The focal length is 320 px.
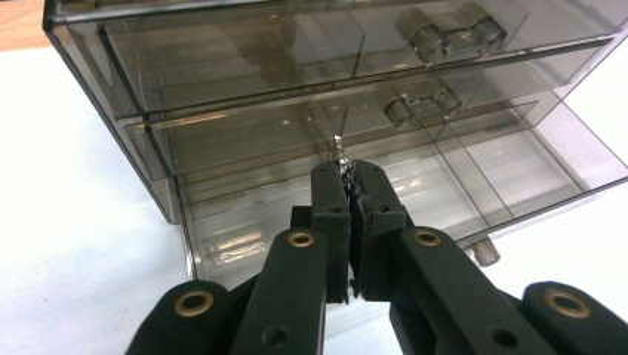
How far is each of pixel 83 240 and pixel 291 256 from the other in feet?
0.430

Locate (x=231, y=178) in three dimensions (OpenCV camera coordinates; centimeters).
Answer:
(-4.3, 0.0, 16.6)

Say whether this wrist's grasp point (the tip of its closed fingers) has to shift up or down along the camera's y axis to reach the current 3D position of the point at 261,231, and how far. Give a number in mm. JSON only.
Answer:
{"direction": "down", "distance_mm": 19}

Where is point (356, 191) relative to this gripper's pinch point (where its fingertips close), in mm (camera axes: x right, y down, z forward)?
(3, -3, -20)

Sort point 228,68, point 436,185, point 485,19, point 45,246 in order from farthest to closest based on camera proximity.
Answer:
1. point 436,185
2. point 45,246
3. point 485,19
4. point 228,68

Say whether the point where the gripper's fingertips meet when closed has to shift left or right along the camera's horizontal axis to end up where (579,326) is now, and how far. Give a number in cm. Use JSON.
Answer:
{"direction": "right", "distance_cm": 3.4}

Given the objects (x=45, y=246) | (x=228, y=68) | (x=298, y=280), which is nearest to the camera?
(x=298, y=280)

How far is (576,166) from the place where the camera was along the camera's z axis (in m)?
0.194

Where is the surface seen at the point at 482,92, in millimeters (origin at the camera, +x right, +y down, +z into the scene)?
(82, -42, 157)

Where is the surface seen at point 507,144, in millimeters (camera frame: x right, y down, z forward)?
(125, -22, 208)

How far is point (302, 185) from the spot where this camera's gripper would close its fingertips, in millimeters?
62

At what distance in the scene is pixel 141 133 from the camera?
102mm

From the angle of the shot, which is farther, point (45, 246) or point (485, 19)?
point (45, 246)

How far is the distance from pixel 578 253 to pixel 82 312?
243mm

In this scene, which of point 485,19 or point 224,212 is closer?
point 485,19

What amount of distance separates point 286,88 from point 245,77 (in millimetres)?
16

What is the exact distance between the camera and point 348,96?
12.5 centimetres

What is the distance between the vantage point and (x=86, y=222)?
0.153 meters

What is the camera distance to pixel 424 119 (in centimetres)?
14.2

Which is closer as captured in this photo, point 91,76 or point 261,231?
point 91,76

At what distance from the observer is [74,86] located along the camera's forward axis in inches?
7.77

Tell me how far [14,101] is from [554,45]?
288mm

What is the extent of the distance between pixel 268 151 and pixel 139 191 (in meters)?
0.079

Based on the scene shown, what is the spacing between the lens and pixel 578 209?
188mm

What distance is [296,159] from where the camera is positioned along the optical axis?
17.8cm

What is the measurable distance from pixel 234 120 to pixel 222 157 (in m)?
0.020

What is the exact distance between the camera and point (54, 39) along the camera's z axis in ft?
0.230
